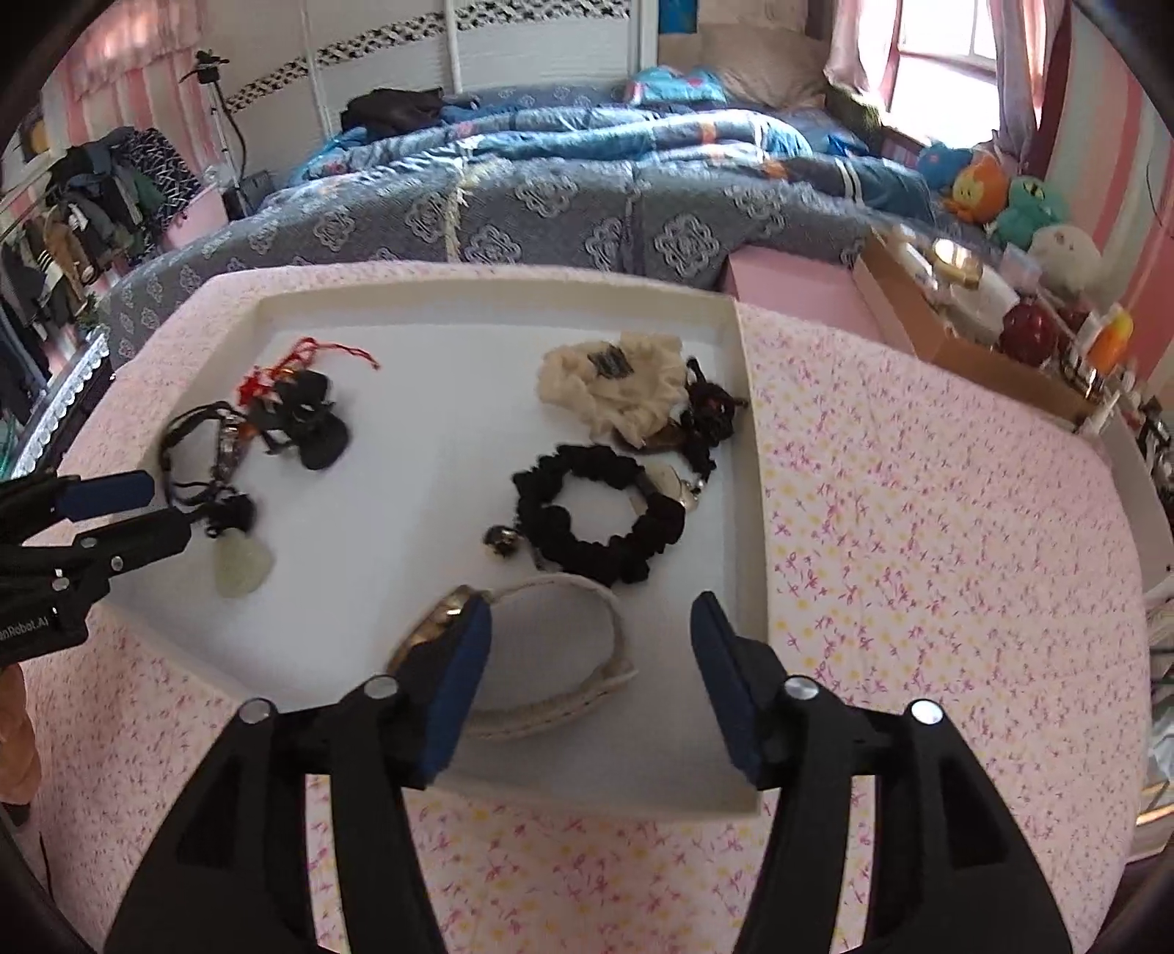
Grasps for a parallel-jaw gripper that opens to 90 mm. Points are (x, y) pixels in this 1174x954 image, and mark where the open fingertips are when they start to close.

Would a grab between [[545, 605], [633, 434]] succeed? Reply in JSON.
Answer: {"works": false, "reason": "blocked"}

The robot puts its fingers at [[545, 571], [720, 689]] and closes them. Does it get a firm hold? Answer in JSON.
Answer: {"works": false, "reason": "finger_hits_object"}

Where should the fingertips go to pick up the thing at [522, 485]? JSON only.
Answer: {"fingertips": [[486, 509], [694, 561]]}

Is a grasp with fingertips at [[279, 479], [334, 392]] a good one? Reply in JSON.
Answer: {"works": true}

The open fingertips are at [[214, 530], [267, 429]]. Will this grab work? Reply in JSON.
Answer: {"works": false, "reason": "finger_hits_object"}

